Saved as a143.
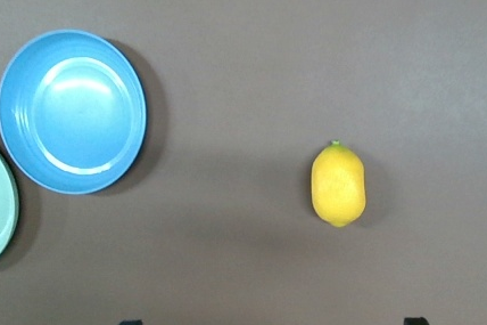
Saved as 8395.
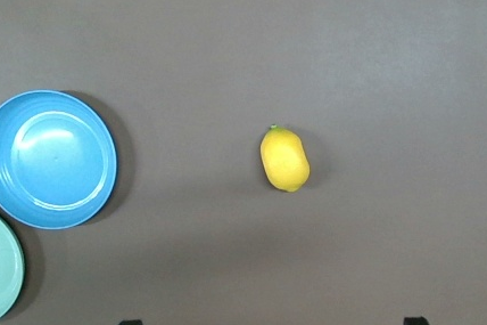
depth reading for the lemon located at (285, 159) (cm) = 56.5
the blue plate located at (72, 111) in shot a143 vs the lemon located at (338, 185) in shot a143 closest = lemon
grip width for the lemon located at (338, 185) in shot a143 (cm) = 5.7
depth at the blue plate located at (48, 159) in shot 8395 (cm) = 62.9
